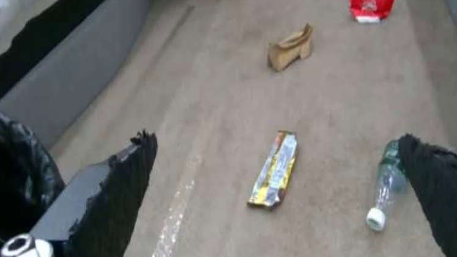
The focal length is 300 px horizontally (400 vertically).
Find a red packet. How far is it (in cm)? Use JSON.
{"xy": [370, 2], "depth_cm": 104.4}
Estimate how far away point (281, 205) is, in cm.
64.6
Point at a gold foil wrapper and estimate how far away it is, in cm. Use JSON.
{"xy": [269, 190], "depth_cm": 66.0}
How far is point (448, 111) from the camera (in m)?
0.725
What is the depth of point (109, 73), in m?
1.150
